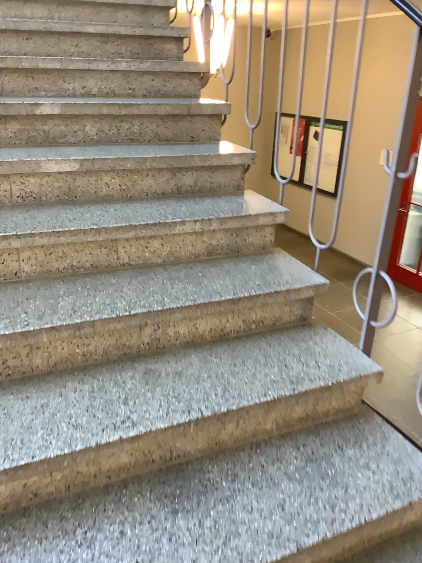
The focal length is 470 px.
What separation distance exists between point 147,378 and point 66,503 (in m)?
0.36

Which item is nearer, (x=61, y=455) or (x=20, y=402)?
(x=61, y=455)

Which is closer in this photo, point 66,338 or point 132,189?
point 66,338

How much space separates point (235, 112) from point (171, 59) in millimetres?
552

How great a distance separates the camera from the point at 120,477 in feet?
3.92

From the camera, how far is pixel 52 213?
1628 mm

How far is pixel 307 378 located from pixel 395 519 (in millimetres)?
398

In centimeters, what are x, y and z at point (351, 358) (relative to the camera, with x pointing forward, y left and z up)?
(143, -43, -25)

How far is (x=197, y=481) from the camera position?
120 cm

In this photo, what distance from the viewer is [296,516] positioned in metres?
1.10

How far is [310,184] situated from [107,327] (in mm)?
843

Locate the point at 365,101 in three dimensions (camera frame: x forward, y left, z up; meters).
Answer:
(1.37, -0.45, 0.51)

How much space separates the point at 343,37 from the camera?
141cm

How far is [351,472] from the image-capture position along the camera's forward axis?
4.08ft

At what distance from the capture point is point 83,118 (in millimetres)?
1951

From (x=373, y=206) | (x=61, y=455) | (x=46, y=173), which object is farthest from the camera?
(x=46, y=173)

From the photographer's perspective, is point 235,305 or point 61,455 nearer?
point 61,455

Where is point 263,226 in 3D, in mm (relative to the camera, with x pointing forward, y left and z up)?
(1756, -201, 183)

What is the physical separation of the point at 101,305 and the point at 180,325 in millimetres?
240

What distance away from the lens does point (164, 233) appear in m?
1.61

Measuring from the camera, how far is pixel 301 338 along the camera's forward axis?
5.12 feet

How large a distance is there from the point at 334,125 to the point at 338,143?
0.20 feet

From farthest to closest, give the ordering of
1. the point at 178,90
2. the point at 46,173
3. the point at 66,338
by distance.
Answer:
the point at 178,90 → the point at 46,173 → the point at 66,338
